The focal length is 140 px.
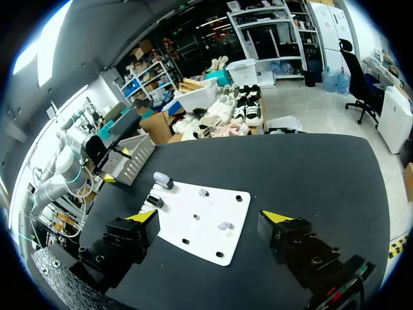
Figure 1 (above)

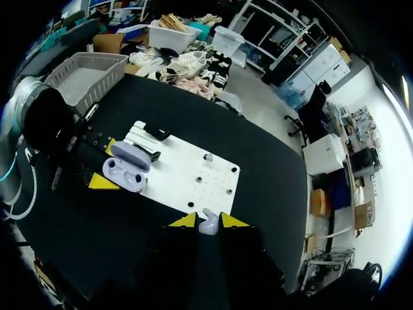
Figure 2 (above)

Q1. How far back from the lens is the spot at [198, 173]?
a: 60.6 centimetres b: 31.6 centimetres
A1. b

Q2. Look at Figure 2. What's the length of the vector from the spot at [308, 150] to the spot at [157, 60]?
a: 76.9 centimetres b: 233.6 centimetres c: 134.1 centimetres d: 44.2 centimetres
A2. b

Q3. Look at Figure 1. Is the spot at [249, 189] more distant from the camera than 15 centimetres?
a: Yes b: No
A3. a

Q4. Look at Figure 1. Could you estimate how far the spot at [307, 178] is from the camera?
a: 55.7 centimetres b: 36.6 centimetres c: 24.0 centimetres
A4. c

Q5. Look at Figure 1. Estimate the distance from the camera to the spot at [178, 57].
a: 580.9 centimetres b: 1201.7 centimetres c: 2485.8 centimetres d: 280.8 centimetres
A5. d

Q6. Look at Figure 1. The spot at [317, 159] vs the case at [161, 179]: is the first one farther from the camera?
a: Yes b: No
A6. b

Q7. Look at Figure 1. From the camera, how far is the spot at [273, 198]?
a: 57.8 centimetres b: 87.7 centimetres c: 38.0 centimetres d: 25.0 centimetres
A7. d

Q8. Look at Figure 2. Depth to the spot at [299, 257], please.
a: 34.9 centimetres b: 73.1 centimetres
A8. a

